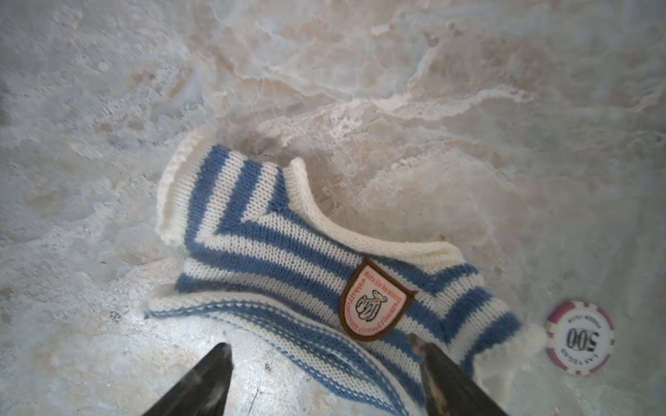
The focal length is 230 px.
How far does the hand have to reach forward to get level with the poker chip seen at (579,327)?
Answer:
1.4 in
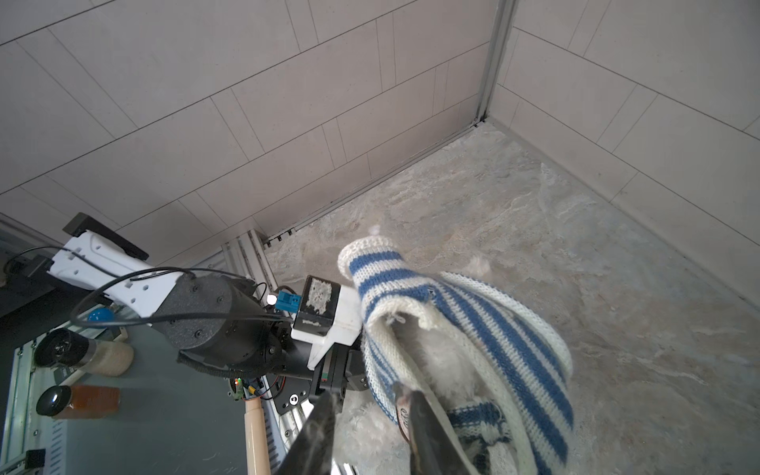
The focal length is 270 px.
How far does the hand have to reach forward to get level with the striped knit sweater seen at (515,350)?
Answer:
1.8 in
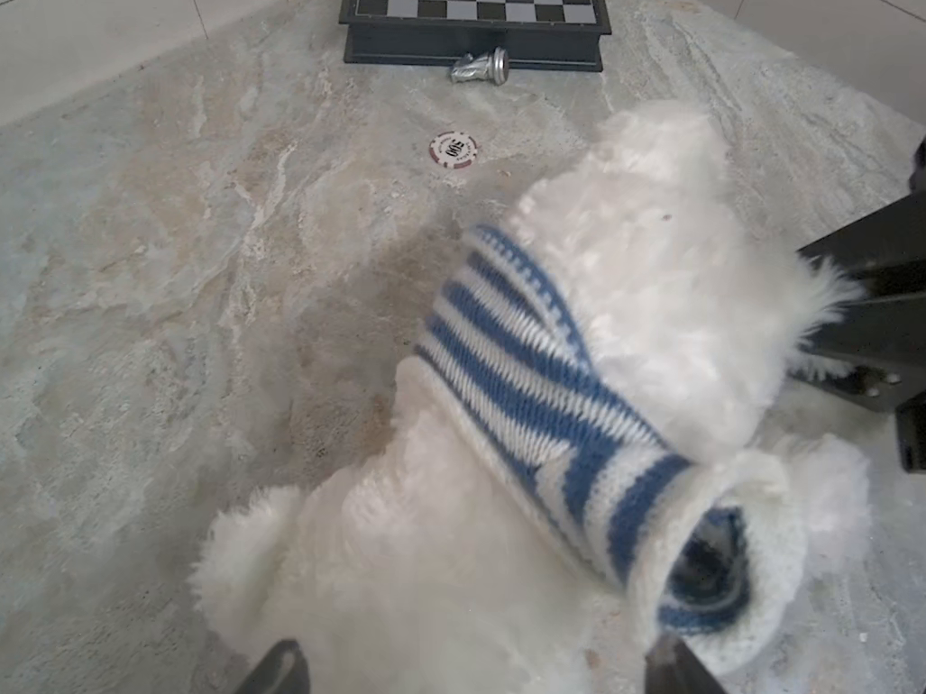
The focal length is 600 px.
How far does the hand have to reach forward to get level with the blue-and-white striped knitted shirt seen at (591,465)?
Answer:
2.3 in
